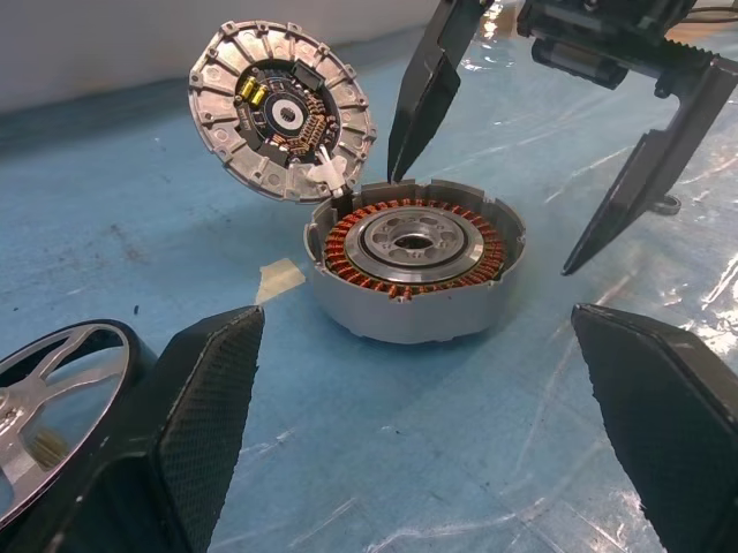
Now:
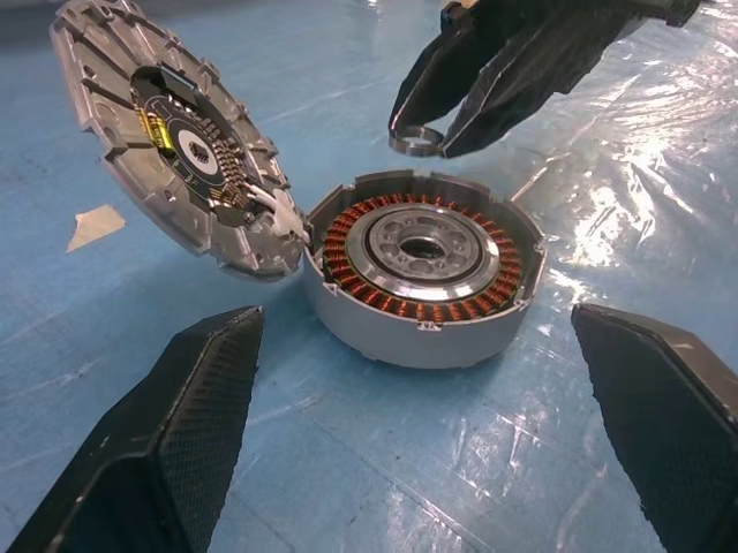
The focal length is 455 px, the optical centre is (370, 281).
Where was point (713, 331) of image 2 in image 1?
out of view
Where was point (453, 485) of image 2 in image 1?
out of view
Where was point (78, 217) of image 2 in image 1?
[262, 269]
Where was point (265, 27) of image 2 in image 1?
hidden
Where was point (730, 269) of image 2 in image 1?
out of view
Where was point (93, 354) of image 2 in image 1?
[289, 419]
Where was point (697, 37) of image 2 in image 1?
out of view
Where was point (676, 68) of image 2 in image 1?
out of view
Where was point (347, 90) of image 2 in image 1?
[507, 145]
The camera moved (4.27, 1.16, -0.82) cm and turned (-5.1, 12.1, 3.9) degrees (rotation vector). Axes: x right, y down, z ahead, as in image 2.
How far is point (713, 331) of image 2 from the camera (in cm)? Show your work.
Same point in image 1: out of view, so can't triangulate
Depth by eye ≈ 18.8 cm
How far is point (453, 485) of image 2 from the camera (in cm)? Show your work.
Same point in image 1: out of view, so can't triangulate
Depth by eye ≈ 13.7 cm
